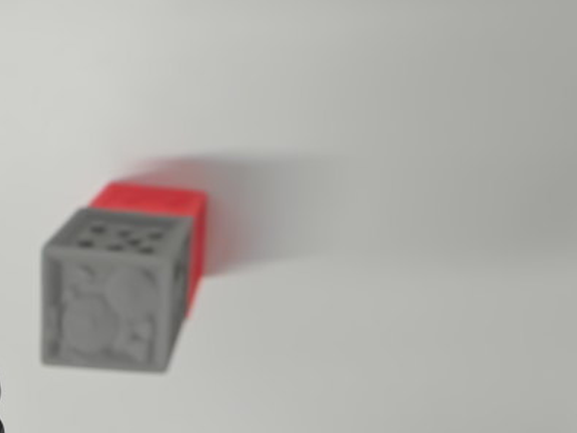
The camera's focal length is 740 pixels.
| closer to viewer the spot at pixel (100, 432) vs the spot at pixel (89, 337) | The spot at pixel (89, 337). |
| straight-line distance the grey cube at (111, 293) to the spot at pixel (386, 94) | 17.7 centimeters. |
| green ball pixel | No green ball in view. |
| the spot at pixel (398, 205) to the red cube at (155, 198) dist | 13.3 centimeters. |
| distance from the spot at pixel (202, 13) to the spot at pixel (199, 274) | 14.0 centimeters. |
